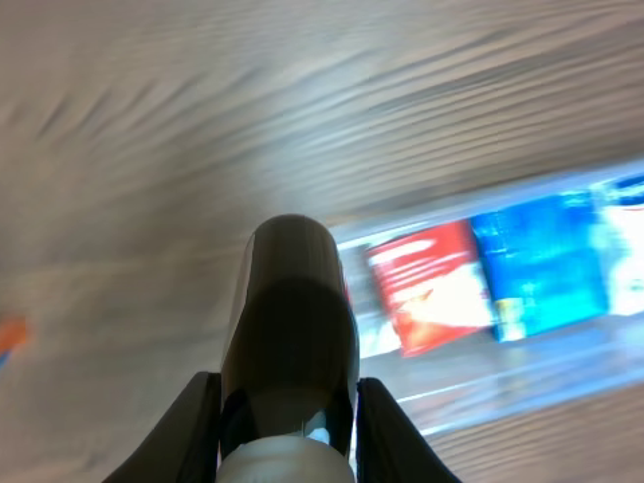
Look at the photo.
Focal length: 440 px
Does the surface at (631, 133) appear closer to the camera than the surface at (99, 126) in this picture?
[A] Yes
[B] No
[B] No
Does the surface at (444, 224) appear closer to the camera than the surface at (278, 452) in this picture?
[A] Yes
[B] No
[B] No
Depth reading at the surface at (51, 413)?
[A] 13 centimetres
[B] 33 centimetres
[C] 53 centimetres
[D] 21 centimetres
[B] 33 centimetres
Camera-to-surface at (407, 203) range?
[A] 35 centimetres
[B] 83 centimetres
[C] 54 centimetres
[A] 35 centimetres
What distance is the surface at (134, 164) from the camera at?
[A] 7 centimetres
[B] 66 centimetres
[C] 31 centimetres
[D] 15 centimetres
[C] 31 centimetres
I'm wondering how far the surface at (444, 224) is from the surface at (134, 164).
[A] 23 centimetres
[B] 14 centimetres
[C] 9 centimetres
[A] 23 centimetres
